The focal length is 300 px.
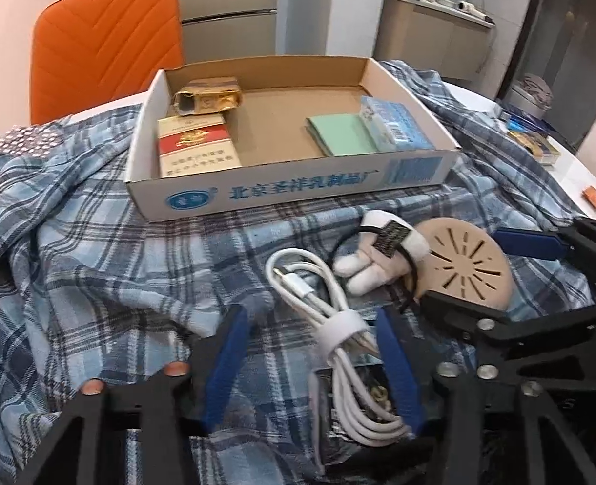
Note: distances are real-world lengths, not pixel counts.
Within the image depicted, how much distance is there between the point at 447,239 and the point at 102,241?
232 mm

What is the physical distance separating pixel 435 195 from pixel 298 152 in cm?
11.3

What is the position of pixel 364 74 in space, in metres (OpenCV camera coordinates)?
(0.077, -0.197, 0.308)

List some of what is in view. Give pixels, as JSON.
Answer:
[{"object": "cable", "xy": [339, 333]}]

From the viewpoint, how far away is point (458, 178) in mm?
230

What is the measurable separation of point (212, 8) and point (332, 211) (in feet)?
2.977

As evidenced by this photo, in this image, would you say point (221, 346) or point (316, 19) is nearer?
point (221, 346)

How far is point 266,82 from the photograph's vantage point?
0.967ft

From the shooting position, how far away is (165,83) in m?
0.256

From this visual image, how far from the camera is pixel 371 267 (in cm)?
16.1

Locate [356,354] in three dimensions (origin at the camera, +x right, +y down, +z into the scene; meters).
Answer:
(0.025, 0.048, 0.121)

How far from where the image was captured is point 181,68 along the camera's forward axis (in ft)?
0.843

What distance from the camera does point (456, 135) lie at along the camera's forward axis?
261 mm

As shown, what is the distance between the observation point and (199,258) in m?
0.168

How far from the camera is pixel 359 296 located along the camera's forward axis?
159mm

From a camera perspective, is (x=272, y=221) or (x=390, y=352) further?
(x=272, y=221)

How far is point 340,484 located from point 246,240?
0.139 m
